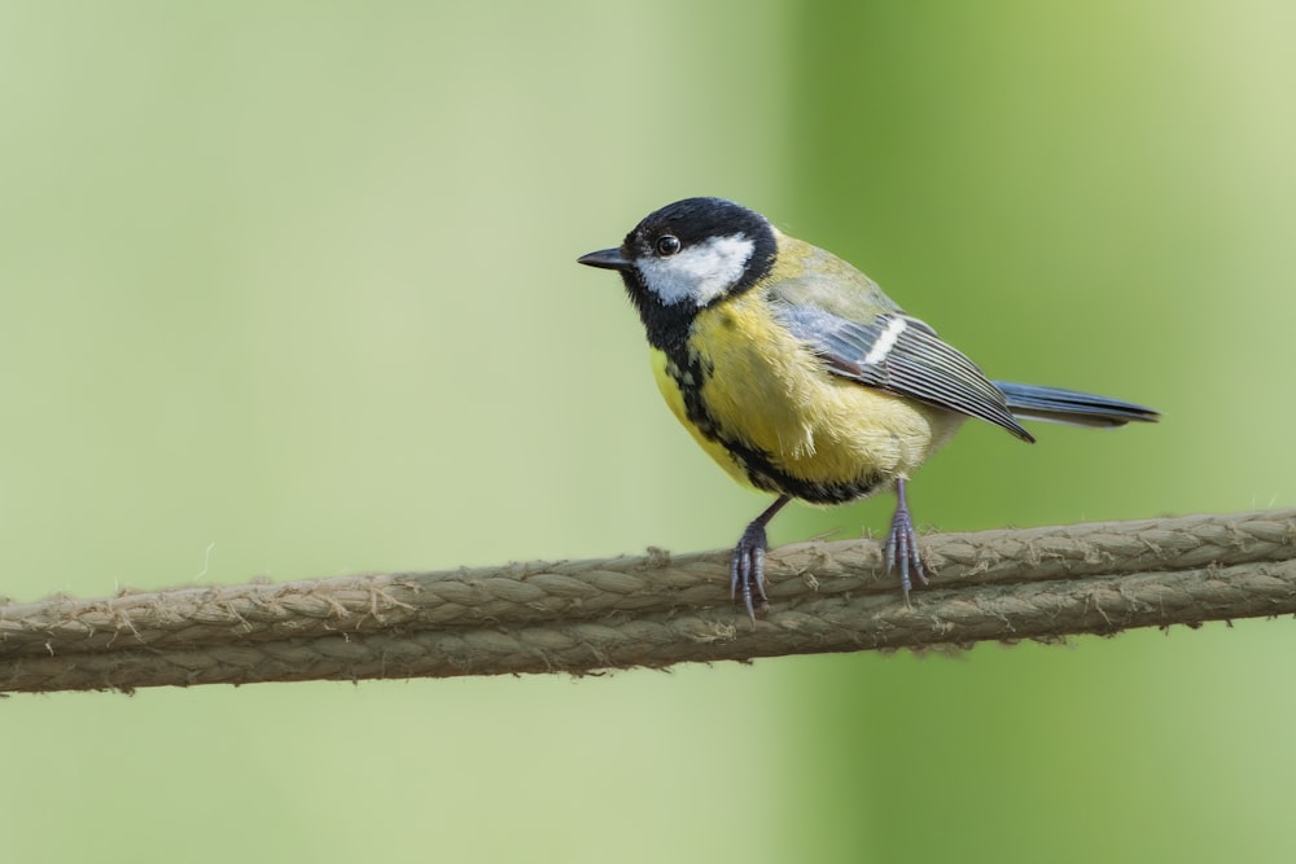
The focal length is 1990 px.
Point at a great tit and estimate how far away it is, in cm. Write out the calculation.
Location: (806, 369)
Edge pixels: (592, 253), (1152, 420)
Apparent size = √((1152 − 592)² + (420 − 253)²) = 584 px
Real size ≈ 12.3 cm
Distance from the camera = focal length × real size ÷ apparent size = 1990 × 12.3 ÷ 584 = 41.9 cm
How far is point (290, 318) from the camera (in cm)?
52.9
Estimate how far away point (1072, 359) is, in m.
0.561
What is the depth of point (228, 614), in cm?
32.9
